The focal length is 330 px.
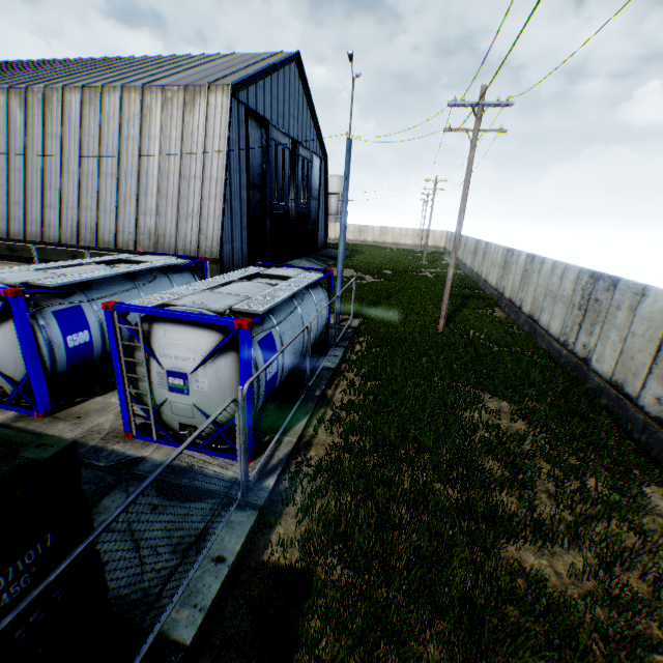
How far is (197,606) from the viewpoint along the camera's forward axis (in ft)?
14.0

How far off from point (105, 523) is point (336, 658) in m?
2.90

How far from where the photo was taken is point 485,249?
90.7ft

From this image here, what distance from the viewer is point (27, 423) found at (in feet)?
24.6

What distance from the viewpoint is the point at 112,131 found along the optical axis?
67.1 feet

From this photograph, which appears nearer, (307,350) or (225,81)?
(307,350)

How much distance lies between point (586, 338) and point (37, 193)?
31540 mm

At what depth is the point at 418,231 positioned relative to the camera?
6059 cm

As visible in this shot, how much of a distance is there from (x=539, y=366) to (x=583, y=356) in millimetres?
1332

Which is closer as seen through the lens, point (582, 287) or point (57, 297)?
point (57, 297)

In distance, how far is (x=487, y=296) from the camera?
76.6 feet

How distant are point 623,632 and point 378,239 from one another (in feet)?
204

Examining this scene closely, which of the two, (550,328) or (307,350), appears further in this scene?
(550,328)

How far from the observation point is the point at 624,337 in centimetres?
934

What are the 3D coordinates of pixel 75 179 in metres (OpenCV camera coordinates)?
(-16.48, -9.76, 21.31)

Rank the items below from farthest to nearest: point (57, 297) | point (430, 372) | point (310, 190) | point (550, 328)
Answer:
1. point (310, 190)
2. point (550, 328)
3. point (430, 372)
4. point (57, 297)

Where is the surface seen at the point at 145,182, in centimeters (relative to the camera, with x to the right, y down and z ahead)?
(-1139, -910, 2030)

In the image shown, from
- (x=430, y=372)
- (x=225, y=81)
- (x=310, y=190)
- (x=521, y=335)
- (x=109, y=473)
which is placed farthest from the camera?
(x=310, y=190)

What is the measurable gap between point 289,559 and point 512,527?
12.1ft

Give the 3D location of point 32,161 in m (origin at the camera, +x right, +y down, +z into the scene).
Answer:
(-19.71, -11.24, 21.86)

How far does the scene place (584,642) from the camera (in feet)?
13.0

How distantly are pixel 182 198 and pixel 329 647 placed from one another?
853 inches

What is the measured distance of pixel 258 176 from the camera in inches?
985
